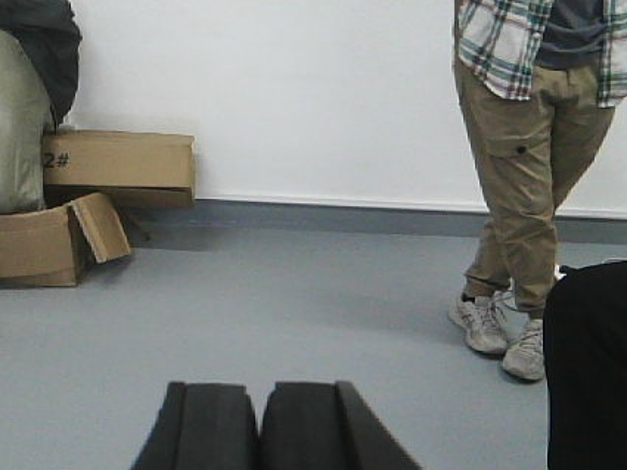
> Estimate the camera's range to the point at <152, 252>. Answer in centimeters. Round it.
247 cm
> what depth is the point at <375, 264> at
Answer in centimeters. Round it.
252 cm
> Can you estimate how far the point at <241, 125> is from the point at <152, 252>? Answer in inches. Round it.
22 in
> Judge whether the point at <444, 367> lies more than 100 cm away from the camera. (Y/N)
Y
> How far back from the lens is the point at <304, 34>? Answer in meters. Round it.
2.50 m
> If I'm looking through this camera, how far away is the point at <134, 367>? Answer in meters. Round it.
1.81 m
